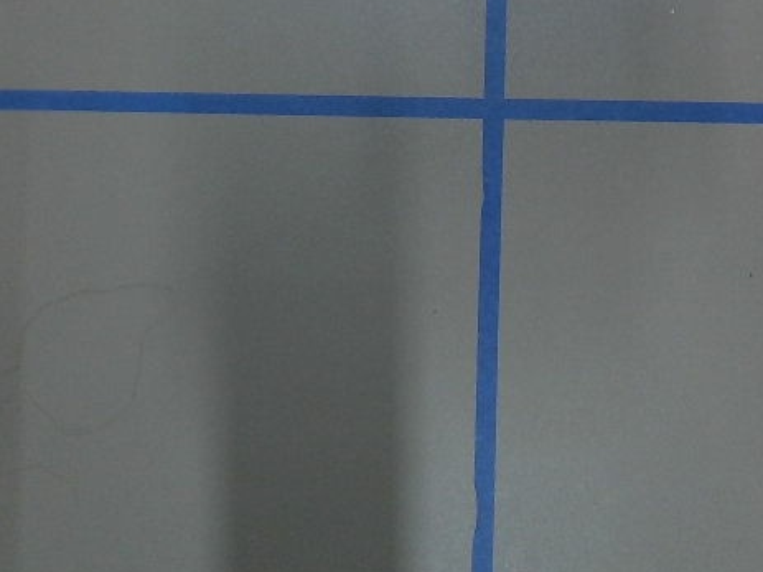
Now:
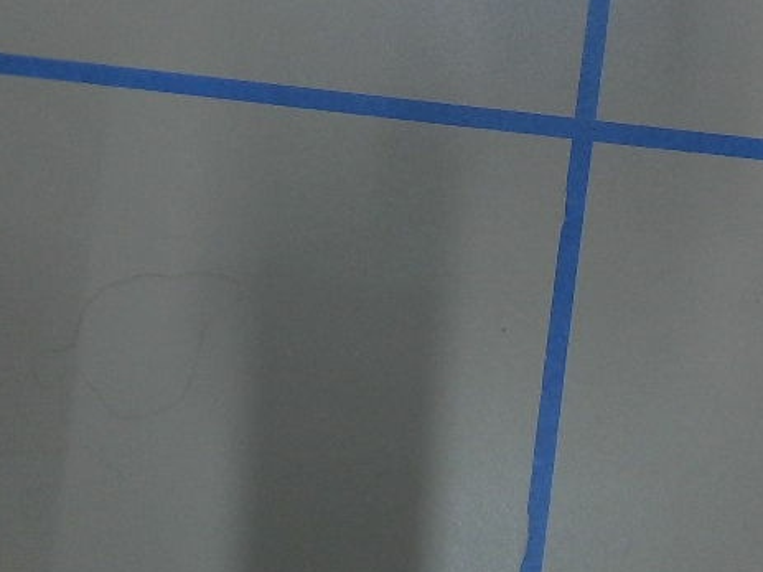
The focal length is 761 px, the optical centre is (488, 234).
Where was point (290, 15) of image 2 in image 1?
[197, 24]
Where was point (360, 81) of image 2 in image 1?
[271, 82]
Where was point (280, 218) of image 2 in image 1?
[207, 223]
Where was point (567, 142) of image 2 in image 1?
[479, 122]
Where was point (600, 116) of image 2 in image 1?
[508, 94]
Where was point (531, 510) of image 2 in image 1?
[478, 483]
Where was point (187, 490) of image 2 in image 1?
[141, 497]
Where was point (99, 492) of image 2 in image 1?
[56, 507]
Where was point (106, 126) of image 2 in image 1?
[27, 149]
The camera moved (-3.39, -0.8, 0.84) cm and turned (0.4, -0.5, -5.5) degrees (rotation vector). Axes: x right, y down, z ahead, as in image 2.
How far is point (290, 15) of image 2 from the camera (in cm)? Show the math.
Same point in image 1: (197, 24)
Lens distortion: small
Corrected for the turn = (197, 24) rotated by (-0.4, 0.5, 5.5) degrees = (226, 4)
Disparity in x = 226 - 290 = -64 px
Pixels from centre = 226 - 488 = -262 px
Depth = (focal length * move right - pixels from centre * move ahead) / disparity = (761 * (-3.39) - (-262) * 0.84) / (-64) = (-2579.79 - (-220.08)) / (-64) = -2359.71 / (-64) = 36.9 cm
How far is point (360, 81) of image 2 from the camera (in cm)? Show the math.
Same point in image 1: (271, 82)
Lens distortion: small
Corrected for the turn = (271, 82) rotated by (-0.4, 0.5, 5.5) degrees = (294, 68)
Disparity in x = 294 - 360 = -66 px
Pixels from centre = 294 - 488 = -194 px
Depth = (focal length * move right - pixels from centre * move ahead) / disparity = (761 * (-3.39) - (-194) * 0.84) / (-66) = (-2579.79 - (-162.96)) / (-66) = -2416.83 / (-66) = 36.6 cm
